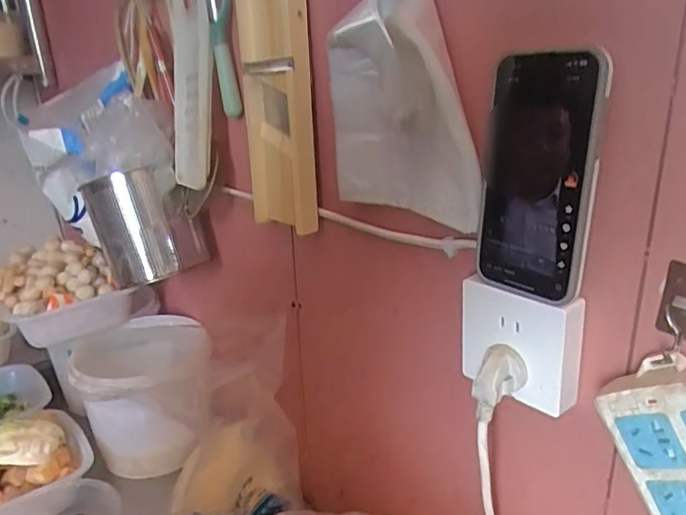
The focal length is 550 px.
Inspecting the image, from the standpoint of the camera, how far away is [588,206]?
1.140ft

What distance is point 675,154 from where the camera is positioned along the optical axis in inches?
12.79

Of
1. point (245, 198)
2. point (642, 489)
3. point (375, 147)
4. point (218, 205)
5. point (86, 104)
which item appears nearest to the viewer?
point (642, 489)

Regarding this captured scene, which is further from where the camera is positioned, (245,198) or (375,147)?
(245,198)

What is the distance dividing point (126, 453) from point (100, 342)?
0.763 ft

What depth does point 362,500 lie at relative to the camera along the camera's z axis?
70.1cm

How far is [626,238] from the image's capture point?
35.5 centimetres

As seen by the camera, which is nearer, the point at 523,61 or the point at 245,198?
the point at 523,61

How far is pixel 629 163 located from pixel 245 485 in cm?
61.0

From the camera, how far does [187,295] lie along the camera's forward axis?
981mm

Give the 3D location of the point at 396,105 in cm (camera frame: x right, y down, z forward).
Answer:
(4.2, -12.0, 43.6)

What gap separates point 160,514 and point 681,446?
75.1cm

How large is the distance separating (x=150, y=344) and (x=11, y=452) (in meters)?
0.292

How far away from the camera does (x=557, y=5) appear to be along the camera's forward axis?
0.452 meters

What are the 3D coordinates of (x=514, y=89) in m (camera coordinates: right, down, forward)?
(0.118, -0.115, 0.377)

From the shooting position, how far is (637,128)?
33.4cm

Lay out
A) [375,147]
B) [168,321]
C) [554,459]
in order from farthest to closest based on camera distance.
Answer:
[168,321], [375,147], [554,459]

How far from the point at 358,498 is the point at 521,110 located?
0.533m

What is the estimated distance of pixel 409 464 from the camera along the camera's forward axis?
2.047 feet

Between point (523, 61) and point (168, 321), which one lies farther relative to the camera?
point (168, 321)

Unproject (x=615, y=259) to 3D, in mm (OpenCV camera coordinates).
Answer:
(181, 1, 364)

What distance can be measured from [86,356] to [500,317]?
86.4 cm

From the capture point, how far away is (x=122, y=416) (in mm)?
817
